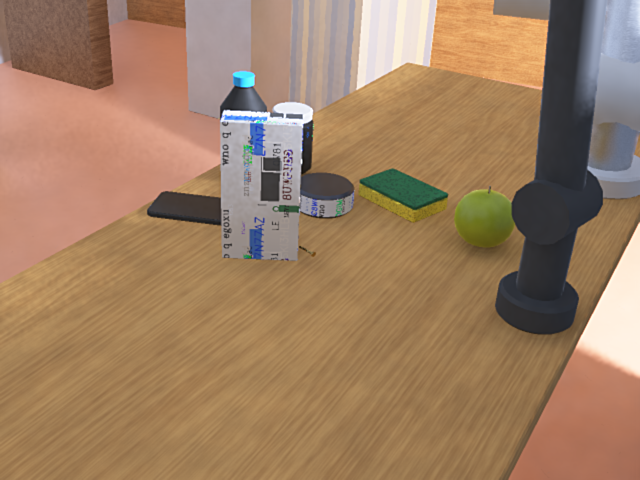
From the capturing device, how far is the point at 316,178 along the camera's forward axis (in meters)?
1.132

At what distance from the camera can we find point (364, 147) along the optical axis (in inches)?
52.49

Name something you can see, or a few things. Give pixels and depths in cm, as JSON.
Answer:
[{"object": "phone", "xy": [186, 208], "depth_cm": 109.0}, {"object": "can", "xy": [326, 195], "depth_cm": 108.5}]

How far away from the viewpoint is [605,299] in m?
2.133

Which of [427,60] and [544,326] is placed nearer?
[544,326]

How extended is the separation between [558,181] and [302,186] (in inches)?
15.64

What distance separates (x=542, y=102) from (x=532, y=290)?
0.208 meters

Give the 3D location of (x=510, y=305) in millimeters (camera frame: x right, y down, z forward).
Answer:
(211, 73, 882)

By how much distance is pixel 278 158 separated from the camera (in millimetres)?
929

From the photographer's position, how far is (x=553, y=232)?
0.821 meters

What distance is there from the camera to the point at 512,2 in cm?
131.2

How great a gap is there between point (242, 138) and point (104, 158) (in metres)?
1.985

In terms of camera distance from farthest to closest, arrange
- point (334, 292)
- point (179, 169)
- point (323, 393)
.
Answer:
point (179, 169) > point (334, 292) > point (323, 393)

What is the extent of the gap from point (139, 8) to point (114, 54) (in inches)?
26.02

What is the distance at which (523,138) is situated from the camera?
4.610 feet

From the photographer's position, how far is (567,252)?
2.803 ft

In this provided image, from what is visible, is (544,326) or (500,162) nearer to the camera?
(544,326)

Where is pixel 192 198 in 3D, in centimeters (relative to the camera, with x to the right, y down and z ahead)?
(-17.9, -5.8, 111.7)
